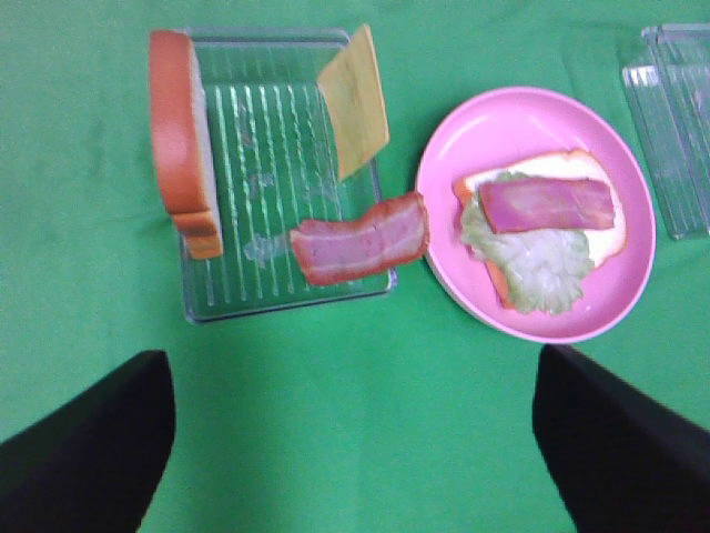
distance, fingertips to the bacon strip at (336, 252):
0.266 m
the green cloth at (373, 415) distance from viewpoint:
0.385 m
the green cloth left or right of hand:
right
